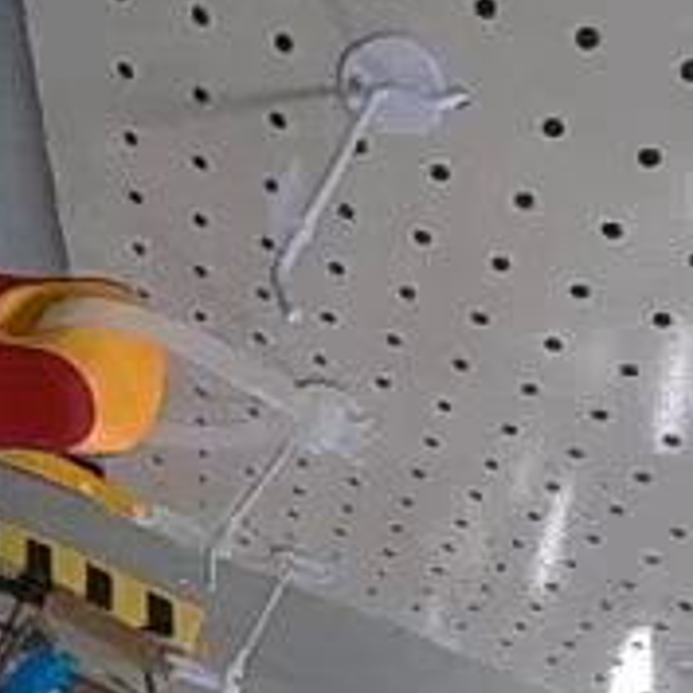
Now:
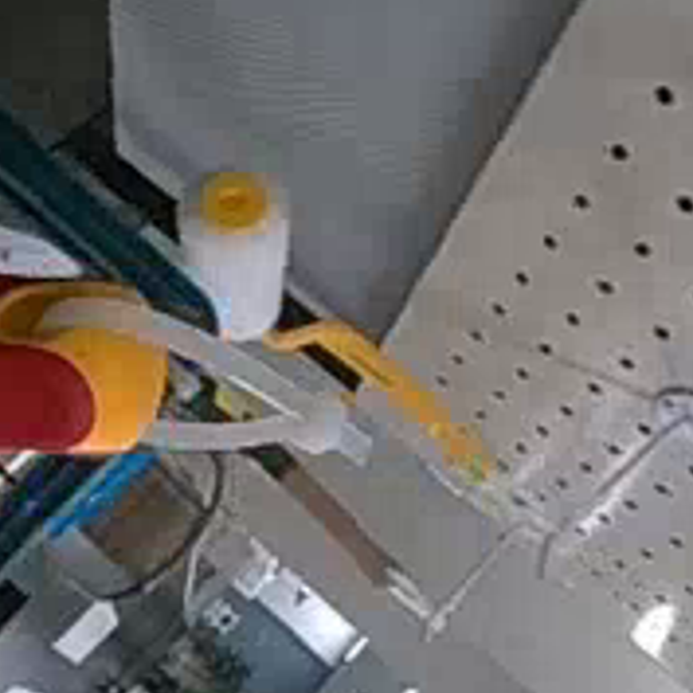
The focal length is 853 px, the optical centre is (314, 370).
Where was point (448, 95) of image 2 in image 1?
[35, 205]
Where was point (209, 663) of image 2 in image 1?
out of view
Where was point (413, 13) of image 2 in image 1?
out of view
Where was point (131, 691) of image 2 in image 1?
out of view
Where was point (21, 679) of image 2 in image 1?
out of view
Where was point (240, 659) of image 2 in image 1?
out of view
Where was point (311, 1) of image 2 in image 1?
out of view
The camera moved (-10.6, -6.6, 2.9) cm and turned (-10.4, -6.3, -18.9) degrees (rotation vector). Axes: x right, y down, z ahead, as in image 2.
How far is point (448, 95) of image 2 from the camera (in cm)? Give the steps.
Same point in image 1: (35, 205)
Lens distortion: small
Without the rotation = (35, 205) rotated by (10.4, 6.3, 18.9) degrees = (216, -25)
Disparity in x = 216 - 448 = -232 px
Pixels from centre = 216 - 314 = -98 px
Depth = (focal length · move right - pixels from centre · move ahead) / disparity = (853 · (-10.6) - (-98) · 2.9) / (-232) = (-9041.8 - (-284.2)) / (-232) = -8757.6 / (-232) = 37.7 cm
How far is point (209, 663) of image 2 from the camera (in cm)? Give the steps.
Same point in image 1: out of view, so can't triangulate
Depth by eye ≈ 599.5 cm
